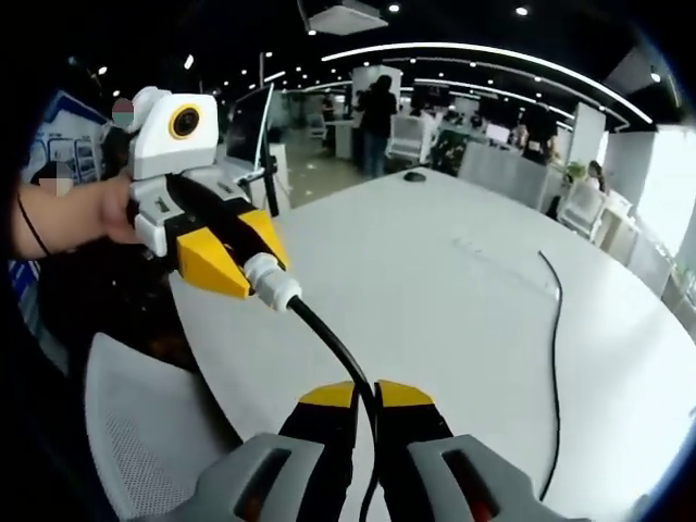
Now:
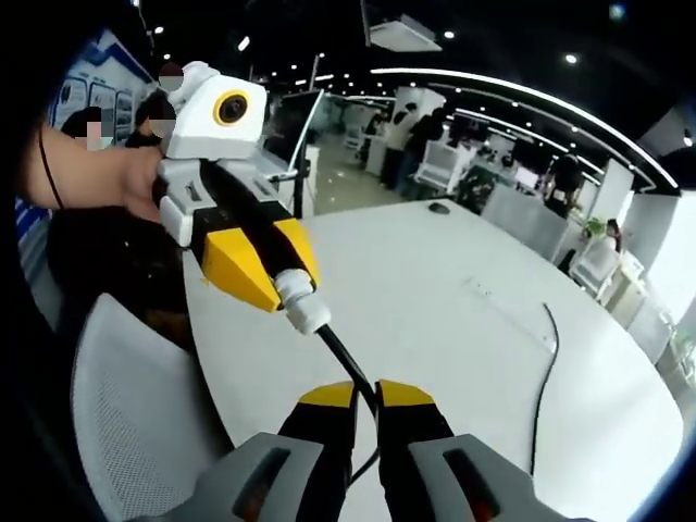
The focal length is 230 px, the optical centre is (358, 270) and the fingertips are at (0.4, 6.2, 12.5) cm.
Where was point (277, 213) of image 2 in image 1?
[241, 207]
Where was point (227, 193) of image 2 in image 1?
[193, 198]
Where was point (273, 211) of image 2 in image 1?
[237, 206]
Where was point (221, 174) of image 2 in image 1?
[186, 184]
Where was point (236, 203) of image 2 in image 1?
[202, 206]
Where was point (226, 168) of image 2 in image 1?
[190, 177]
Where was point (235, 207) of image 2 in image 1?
[201, 209]
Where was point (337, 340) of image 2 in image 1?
[315, 316]
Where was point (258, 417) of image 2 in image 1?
[266, 404]
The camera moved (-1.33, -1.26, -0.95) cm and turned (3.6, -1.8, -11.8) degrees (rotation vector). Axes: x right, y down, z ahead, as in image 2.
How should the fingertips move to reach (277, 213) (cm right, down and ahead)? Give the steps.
In image 1: (241, 207)
Lens distortion: too large to triangulate
Estimated depth ≈ 13.5 cm
Right of the camera ≈ -5.1 cm
Down from the camera ≈ -3.5 cm
Offset = (right, down, depth) − fingertips = (-5.1, -3.5, 13.5) − (0.4, 6.2, 12.5) = (-5.5, -9.7, 1.0) cm
Would closing now pinch that exact spot? no
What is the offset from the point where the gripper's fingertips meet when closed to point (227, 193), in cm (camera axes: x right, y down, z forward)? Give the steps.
In image 1: (193, 198)
Lens distortion: too large to triangulate
Estimated depth ≈ 13.2 cm
Right of the camera ≈ -8.9 cm
Down from the camera ≈ -5.2 cm
Offset = (right, down, depth) − fingertips = (-8.9, -5.2, 13.2) − (0.4, 6.2, 12.5) = (-9.3, -11.4, 0.7) cm
Would closing now pinch that exact spot? no
